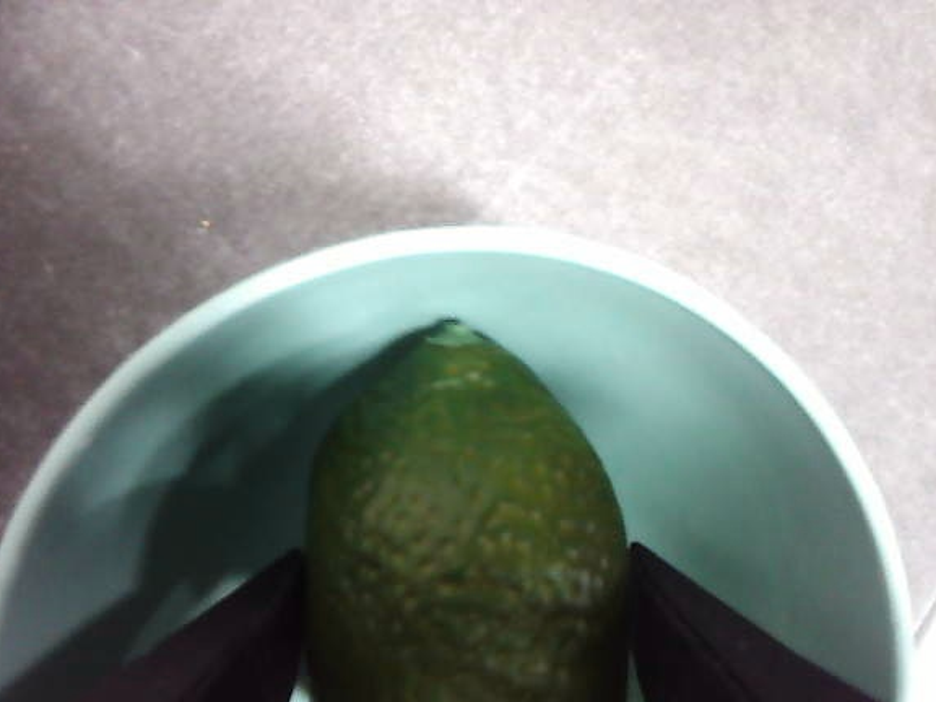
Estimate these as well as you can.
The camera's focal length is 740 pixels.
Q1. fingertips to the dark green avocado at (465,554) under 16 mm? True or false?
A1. False

